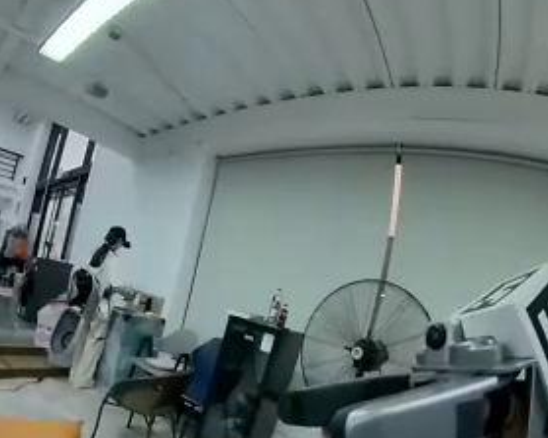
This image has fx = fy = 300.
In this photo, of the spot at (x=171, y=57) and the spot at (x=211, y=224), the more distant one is the spot at (x=211, y=224).
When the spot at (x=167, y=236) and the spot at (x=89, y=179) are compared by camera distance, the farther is the spot at (x=89, y=179).
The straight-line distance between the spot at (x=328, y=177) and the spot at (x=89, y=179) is 3.46 meters.
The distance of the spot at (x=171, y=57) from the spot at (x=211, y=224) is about 1.52 meters.
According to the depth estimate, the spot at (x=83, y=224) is 3.83 meters from the camera.
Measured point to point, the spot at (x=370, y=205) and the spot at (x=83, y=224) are 3.69 meters apart.
